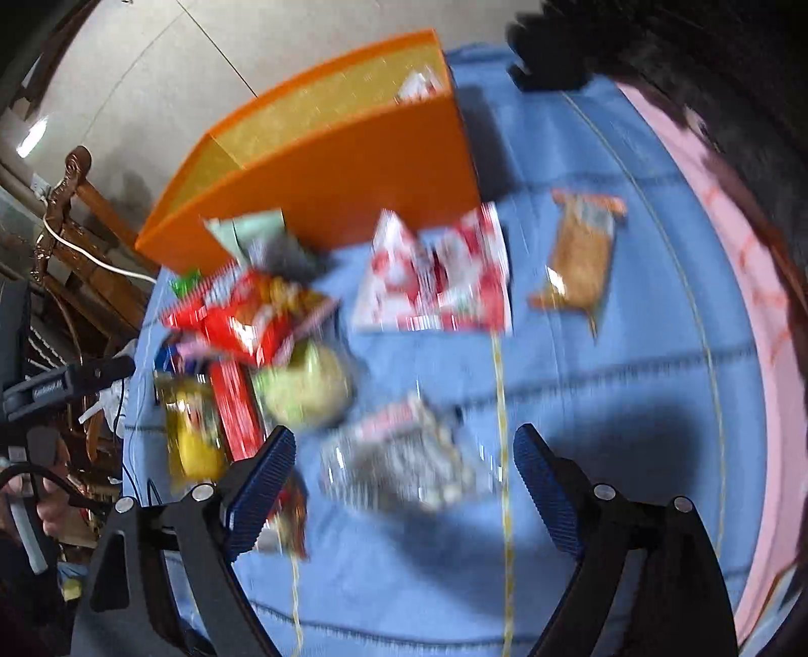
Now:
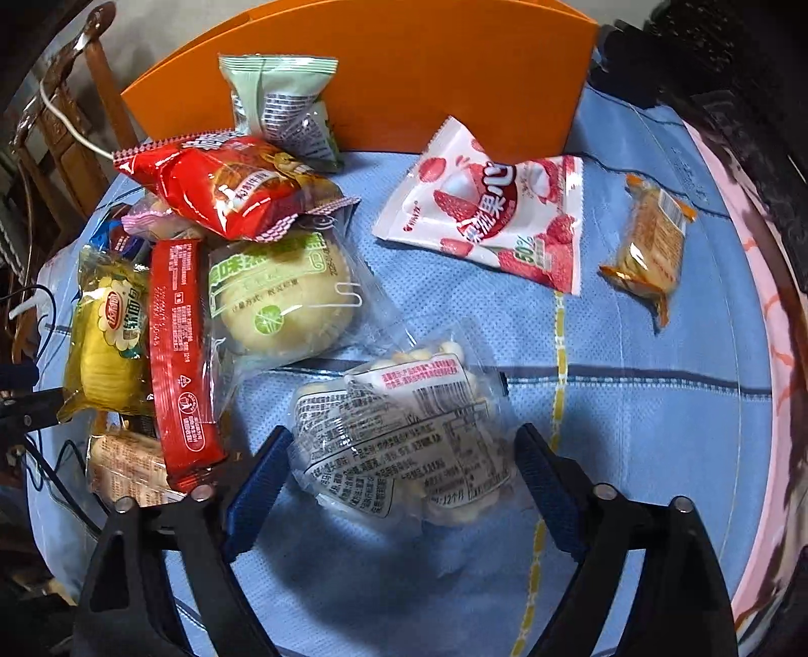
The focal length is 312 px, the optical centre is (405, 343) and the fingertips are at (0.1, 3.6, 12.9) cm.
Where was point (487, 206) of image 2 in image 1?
[424, 283]
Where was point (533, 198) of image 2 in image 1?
[458, 263]
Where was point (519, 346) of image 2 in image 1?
[466, 386]
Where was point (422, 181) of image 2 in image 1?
[376, 275]
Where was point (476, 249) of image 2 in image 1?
[426, 318]
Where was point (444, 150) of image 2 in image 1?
[384, 244]
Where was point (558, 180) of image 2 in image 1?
[477, 237]
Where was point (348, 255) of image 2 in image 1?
[336, 354]
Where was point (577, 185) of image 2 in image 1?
[496, 232]
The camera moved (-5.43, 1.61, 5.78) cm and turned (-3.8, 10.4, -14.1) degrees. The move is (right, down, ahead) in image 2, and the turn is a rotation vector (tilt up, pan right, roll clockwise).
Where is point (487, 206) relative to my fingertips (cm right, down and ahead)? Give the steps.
Same point in image 1: (424, 283)
Lens distortion: small
Without the rotation = (424, 283) rotated by (3.8, -10.4, 14.1) degrees = (384, 261)
Disparity in x = 384 - 487 = -103 px
Pixels from centre = 384 - 405 = -21 px
Depth = (focal length · move right - pixels from centre · move ahead) / disparity = (312 · (-5.43) - (-21) · 5.78) / (-103) = (-1694.16 - (-121.38)) / (-103) = -1572.78 / (-103) = 15.3 cm
Right of the camera ≈ 4.4 cm
Down from the camera ≈ -7.4 cm
Offset = (right, down, depth) - fingertips = (4.4, -7.4, 15.3) - (0.1, 3.6, 12.9) = (4.3, -11.0, 2.4) cm
Between the fingers? no
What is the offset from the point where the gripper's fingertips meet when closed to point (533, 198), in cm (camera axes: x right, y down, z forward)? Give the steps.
Same point in image 1: (458, 263)
Lens distortion: too large to triangulate
Depth ≈ 14.2 cm
Right of the camera ≈ 6.7 cm
Down from the camera ≈ -7.6 cm
Offset = (right, down, depth) - fingertips = (6.7, -7.6, 14.2) - (0.1, 3.6, 12.9) = (6.6, -11.2, 1.3) cm
Between the fingers? no
